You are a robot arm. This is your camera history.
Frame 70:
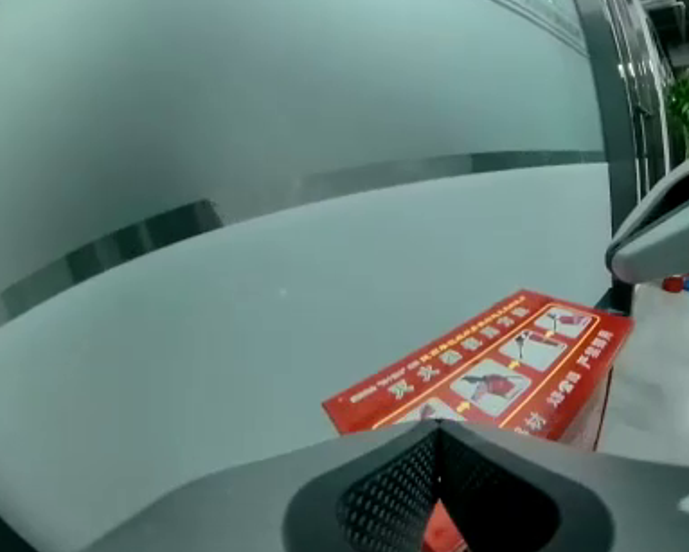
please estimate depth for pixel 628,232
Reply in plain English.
I'd estimate 11 centimeters.
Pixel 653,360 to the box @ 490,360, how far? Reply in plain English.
92 centimeters
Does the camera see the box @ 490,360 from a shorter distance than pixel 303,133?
yes
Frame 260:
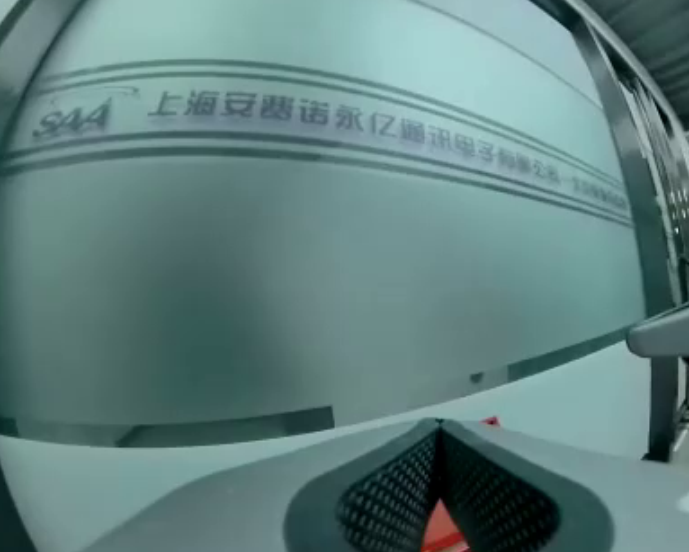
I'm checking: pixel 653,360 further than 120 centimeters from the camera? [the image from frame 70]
no
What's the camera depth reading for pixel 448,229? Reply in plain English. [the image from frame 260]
It's about 49 centimeters away.
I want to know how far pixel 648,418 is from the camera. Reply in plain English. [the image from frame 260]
Depth: 56 centimeters.
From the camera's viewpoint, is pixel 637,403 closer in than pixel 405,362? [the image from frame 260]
no
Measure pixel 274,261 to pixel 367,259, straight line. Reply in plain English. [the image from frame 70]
It's about 13 centimeters.
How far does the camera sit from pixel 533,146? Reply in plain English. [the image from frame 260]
Somewhere near 58 centimeters.
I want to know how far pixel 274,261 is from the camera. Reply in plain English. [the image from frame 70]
Estimated at 34 centimeters.
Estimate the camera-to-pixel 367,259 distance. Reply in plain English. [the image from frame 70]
About 39 centimeters from the camera.
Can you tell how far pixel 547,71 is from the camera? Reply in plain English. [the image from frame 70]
The depth is 49 centimeters.
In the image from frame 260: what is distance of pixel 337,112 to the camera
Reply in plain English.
Depth: 48 centimeters.
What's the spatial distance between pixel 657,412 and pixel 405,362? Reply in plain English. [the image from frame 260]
About 121 centimeters, straight-line.
